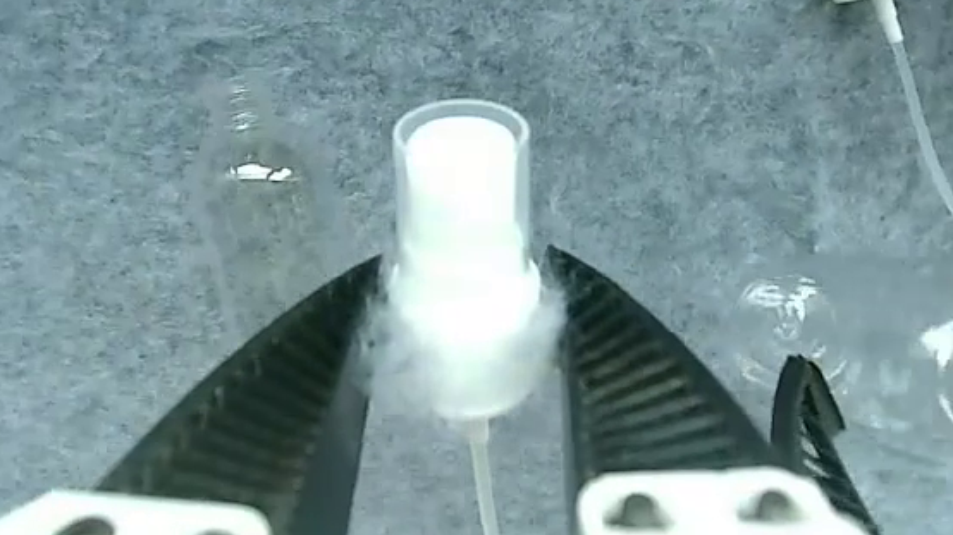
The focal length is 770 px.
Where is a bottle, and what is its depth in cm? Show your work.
Pixel: (258, 193)
Endpoints: (194, 222), (329, 181)
Apparent size = √((329 - 194)² + (222 - 181)²) = 141 px
True size ≈ 4.6 cm
Distance = focal length × true size / apparent size = 770 × 4.6 / 141 = 25.1 cm
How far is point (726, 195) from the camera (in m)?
0.255
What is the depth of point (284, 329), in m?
0.107
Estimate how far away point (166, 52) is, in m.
0.240
